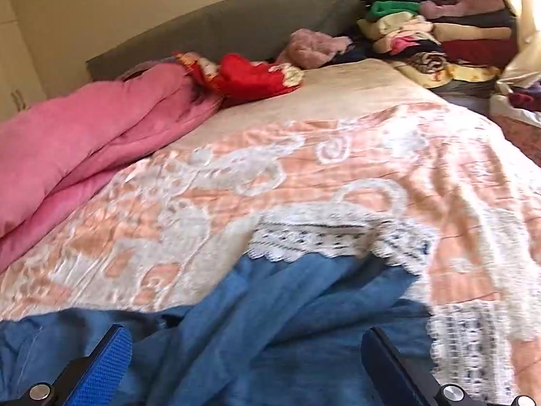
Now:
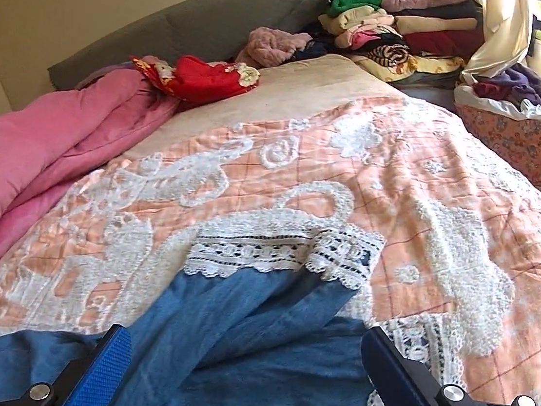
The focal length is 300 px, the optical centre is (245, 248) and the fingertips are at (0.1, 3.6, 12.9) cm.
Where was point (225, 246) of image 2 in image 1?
[288, 233]
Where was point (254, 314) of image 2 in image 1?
[325, 295]
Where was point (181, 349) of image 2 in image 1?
[255, 325]
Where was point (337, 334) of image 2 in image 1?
[401, 316]
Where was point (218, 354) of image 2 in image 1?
[291, 330]
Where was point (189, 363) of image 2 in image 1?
[262, 340]
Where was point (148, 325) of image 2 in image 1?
[218, 303]
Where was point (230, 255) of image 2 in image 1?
[294, 242]
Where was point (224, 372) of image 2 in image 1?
[295, 349]
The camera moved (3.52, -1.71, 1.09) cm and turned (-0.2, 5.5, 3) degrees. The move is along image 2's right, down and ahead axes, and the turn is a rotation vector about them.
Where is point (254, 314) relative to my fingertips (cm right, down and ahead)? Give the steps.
Same point in image 1: (325, 295)
Lens distortion: too large to triangulate
Estimated depth: about 22.5 cm
Right of the camera: about 0.6 cm
Down from the camera: about 5.1 cm
Offset = (right, down, depth) - fingertips = (0.6, 5.1, 22.5) - (0.1, 3.6, 12.9) = (0.5, 1.5, 9.6) cm
Is that point where the fingertips would close? no
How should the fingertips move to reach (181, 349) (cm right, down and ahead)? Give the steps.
Same point in image 1: (255, 325)
Lens distortion: too large to triangulate
Estimated depth: about 20.3 cm
Right of the camera: about -4.6 cm
Down from the camera: about 7.2 cm
Offset = (right, down, depth) - fingertips = (-4.6, 7.2, 20.3) - (0.1, 3.6, 12.9) = (-4.7, 3.6, 7.4) cm
Is that point where the fingertips would close? no
